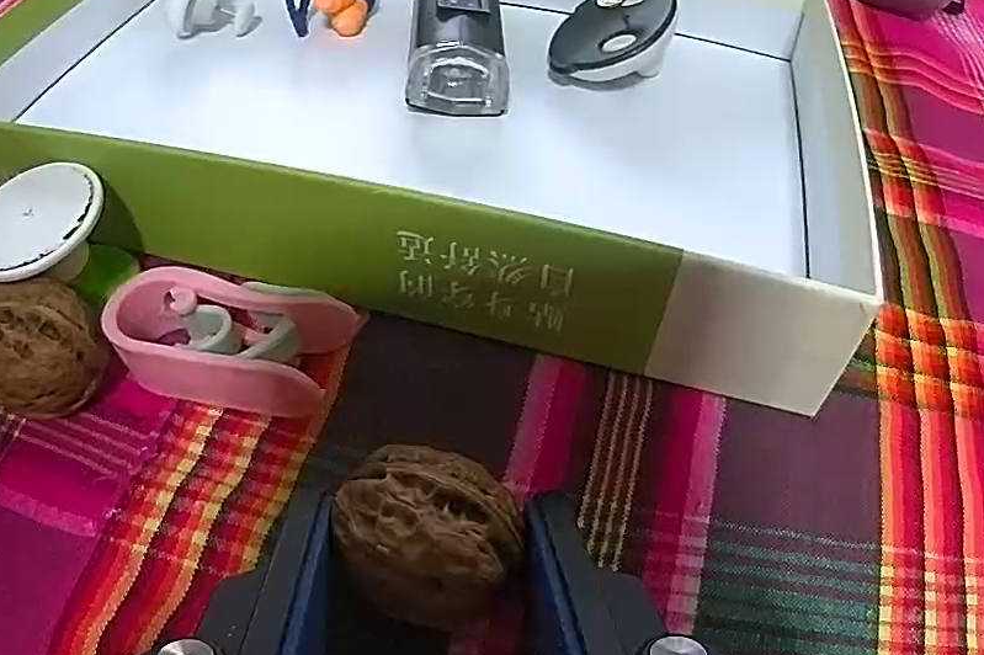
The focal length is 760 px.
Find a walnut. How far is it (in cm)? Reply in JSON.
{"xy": [426, 552], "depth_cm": 10.4}
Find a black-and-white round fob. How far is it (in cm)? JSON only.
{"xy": [611, 31], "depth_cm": 20.1}
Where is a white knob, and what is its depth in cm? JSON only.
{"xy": [206, 5], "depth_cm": 23.2}
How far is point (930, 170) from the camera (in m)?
0.187
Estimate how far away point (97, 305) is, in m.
0.156
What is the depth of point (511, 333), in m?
0.150
